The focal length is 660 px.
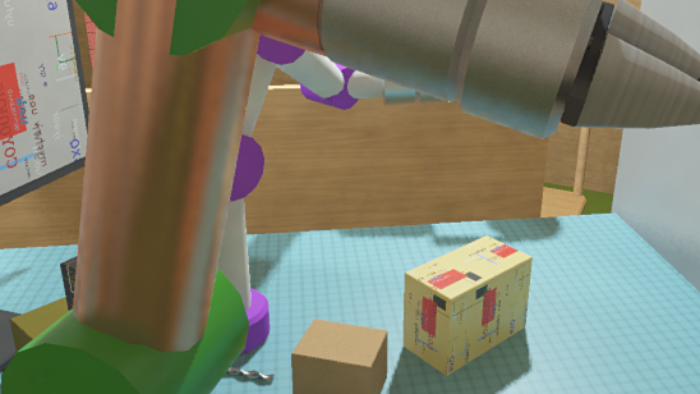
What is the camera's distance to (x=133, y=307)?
0.336 meters

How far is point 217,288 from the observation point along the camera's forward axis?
1.335ft

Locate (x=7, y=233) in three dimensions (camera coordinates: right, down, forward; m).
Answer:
(-0.566, 0.058, 1.182)

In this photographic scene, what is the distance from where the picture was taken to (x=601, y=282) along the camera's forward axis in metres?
0.746

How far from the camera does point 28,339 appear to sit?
59.3 centimetres

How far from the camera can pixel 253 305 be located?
661 mm

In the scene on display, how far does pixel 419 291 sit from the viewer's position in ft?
1.989

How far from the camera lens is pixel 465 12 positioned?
23.7cm

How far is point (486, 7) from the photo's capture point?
0.232 metres

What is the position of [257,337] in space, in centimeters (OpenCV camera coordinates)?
(-8.5, 13.1, 64.8)

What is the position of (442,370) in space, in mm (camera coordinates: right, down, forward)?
(86, 157, 610)

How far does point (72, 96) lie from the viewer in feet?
2.530
